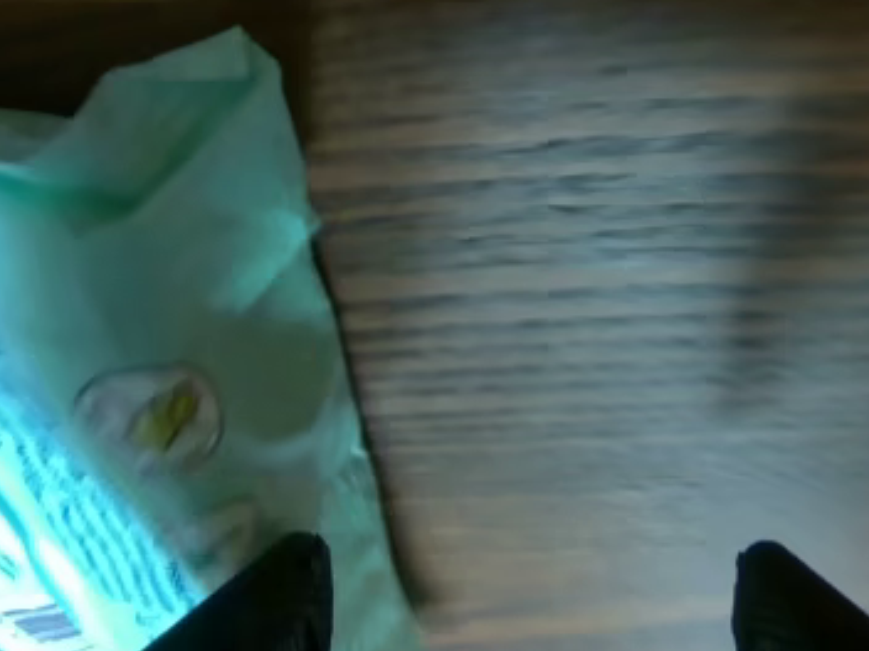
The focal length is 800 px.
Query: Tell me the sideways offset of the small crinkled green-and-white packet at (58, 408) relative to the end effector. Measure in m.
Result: 0.039 to the left
